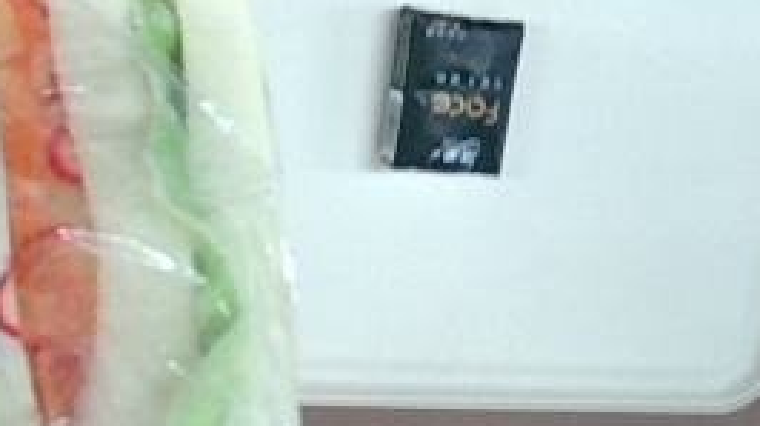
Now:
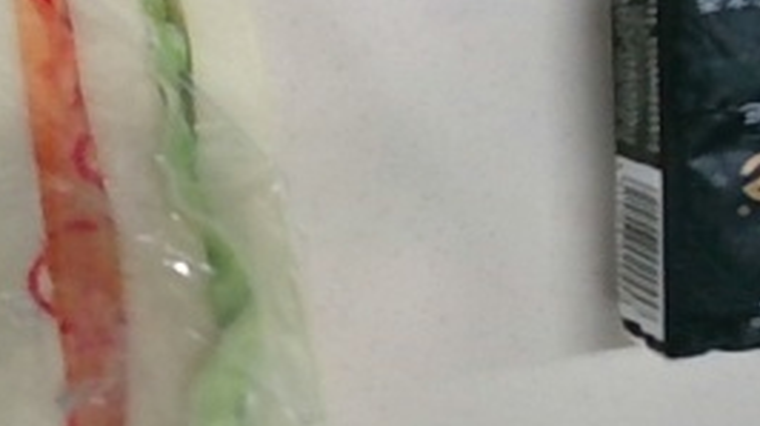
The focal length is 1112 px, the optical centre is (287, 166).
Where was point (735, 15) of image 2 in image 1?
[439, 39]
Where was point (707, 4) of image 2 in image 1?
[429, 33]
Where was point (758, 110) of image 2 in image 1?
[442, 76]
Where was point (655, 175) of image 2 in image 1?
[401, 96]
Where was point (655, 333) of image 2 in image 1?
[391, 158]
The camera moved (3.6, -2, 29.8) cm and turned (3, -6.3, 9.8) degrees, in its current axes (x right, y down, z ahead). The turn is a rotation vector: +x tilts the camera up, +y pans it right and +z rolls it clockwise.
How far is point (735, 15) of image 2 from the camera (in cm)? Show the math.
Same point in image 1: (439, 39)
Lens distortion: small
With the camera's turn undone = (439, 39) rotated by (-3, 6.3, -9.8) degrees = (545, 61)
Shift in x = 545 - 735 = -190 px
Pixels from centre = 545 - 287 = 258 px
Depth = (focal length * move right - pixels from centre * move ahead) / shift = (1112 * 3.6 - 258 * 29.8) / (-190) = (4003.2 - 7688.4) / (-190) = -3685.2 / (-190) = 19.4 cm
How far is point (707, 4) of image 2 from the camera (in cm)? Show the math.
Same point in image 1: (429, 33)
Lens distortion: small
With the camera's turn undone = (429, 33) rotated by (-3, 6.3, -9.8) degrees = (534, 57)
Shift in x = 534 - 707 = -173 px
Pixels from centre = 534 - 287 = 247 px
Depth = (focal length * move right - pixels from centre * move ahead) / shift = (1112 * 3.6 - 247 * 29.8) / (-173) = (4003.2 - 7360.6) / (-173) = -3357.4 / (-173) = 19.4 cm
